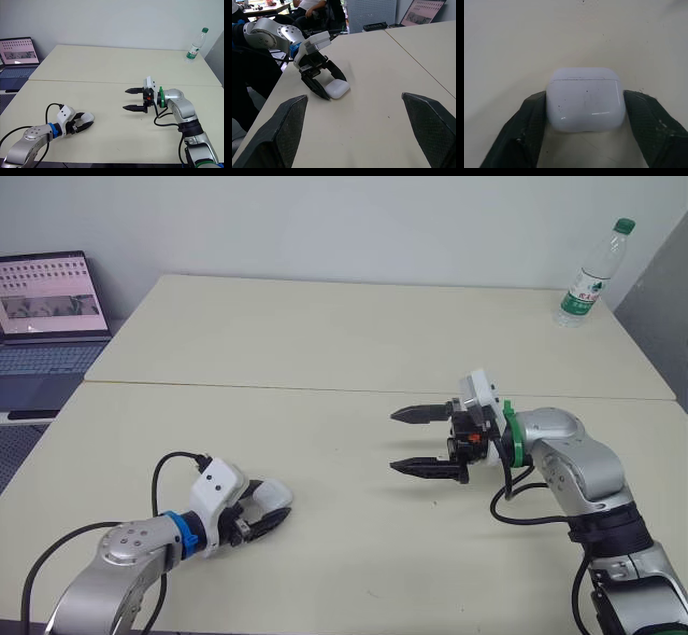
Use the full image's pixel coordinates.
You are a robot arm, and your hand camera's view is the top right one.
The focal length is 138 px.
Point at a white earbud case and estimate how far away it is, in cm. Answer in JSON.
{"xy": [585, 99], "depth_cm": 8.3}
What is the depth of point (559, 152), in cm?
8.7
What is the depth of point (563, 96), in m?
0.083
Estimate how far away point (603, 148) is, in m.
0.090
